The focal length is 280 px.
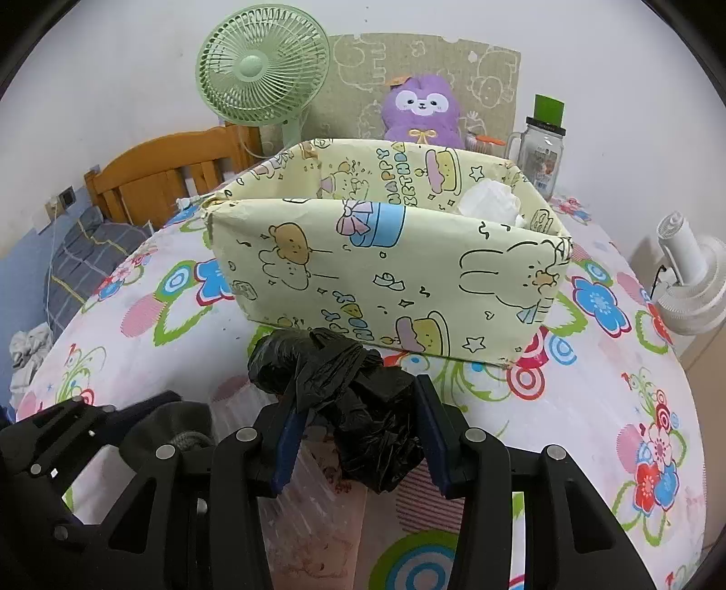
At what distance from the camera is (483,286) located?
12.2cm

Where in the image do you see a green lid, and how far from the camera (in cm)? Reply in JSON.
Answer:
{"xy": [549, 111], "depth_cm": 27.7}

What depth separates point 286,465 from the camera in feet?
0.246

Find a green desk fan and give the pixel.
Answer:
(264, 73)

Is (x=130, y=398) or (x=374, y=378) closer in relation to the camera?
(x=374, y=378)

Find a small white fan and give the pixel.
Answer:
[689,276]

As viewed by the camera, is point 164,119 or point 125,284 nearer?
point 125,284

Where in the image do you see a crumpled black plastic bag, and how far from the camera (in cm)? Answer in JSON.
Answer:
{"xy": [344, 389], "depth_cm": 10.4}

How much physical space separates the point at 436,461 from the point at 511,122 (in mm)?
601

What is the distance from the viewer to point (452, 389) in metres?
0.157

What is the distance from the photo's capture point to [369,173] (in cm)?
23.5

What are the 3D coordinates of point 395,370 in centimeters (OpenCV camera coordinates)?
(1.4, 2.5, 11.6)

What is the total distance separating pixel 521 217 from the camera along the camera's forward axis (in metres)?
0.142

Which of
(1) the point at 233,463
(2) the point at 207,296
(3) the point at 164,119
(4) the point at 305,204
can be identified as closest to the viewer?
(1) the point at 233,463

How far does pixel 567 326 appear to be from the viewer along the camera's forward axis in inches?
7.33

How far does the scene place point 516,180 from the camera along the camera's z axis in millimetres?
173

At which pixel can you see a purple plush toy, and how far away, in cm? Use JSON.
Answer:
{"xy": [422, 114], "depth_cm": 36.6}

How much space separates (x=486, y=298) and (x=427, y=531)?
0.118m

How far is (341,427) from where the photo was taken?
95 millimetres

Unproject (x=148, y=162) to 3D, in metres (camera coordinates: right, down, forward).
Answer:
(-0.659, -0.460, 0.587)

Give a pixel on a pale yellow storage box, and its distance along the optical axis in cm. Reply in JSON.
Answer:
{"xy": [385, 280], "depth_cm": 13.3}

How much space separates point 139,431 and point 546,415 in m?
0.226

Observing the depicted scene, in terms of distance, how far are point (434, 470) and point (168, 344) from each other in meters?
0.211
